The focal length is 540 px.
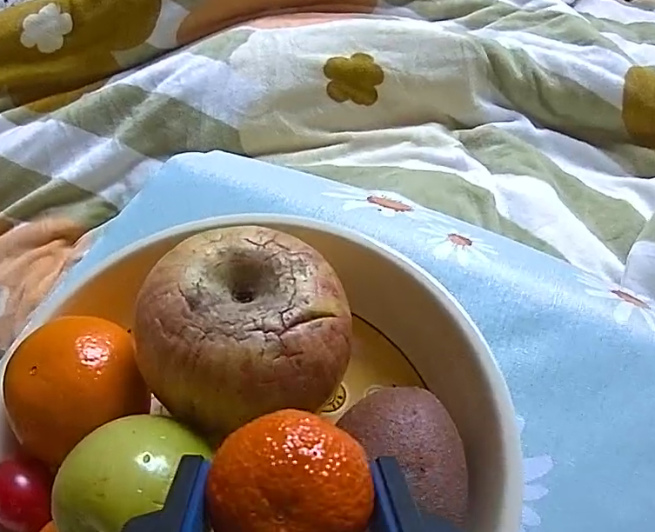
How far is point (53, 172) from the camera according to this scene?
571mm

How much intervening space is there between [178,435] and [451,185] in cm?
35.1

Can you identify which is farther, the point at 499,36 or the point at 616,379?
the point at 499,36

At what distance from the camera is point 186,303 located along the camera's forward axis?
15.1cm

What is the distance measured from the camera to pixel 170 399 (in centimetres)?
15.0

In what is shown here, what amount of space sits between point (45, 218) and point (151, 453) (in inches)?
20.58

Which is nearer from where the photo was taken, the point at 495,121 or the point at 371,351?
the point at 371,351

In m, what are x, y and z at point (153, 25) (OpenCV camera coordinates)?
(-0.222, -0.328, 0.634)

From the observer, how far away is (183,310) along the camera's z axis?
0.15m

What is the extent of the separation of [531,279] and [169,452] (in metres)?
0.16

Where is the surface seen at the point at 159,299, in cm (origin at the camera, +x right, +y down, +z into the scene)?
(-5.0, 0.9, 15.4)

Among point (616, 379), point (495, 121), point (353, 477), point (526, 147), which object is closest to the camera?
point (353, 477)

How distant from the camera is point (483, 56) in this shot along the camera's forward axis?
535 millimetres

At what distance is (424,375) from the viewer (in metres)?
0.18

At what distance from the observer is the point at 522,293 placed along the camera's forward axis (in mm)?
215

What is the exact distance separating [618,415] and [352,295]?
11.5 centimetres

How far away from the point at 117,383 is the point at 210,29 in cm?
60.4

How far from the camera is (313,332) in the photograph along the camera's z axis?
15.0 cm

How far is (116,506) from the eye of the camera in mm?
118

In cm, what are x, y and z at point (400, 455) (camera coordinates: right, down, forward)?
(2.1, 5.3, 14.2)

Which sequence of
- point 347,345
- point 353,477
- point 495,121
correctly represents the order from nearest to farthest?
point 353,477 → point 347,345 → point 495,121

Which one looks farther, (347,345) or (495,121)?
(495,121)

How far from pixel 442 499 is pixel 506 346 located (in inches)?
3.30
